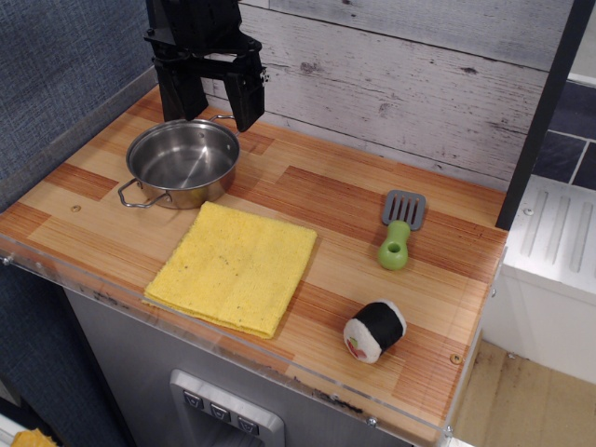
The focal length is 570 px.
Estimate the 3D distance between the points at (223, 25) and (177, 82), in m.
0.06
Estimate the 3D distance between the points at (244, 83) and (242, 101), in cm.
1.3
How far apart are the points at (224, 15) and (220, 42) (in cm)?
2.2
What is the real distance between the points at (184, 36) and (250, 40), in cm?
4.6
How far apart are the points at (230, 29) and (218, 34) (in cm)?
1.3
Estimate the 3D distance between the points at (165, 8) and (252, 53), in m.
0.07
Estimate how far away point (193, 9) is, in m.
0.37
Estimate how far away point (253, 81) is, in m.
0.40
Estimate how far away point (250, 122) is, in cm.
41.9
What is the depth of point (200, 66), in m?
0.41
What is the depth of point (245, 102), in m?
0.40
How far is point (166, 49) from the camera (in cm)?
42.8
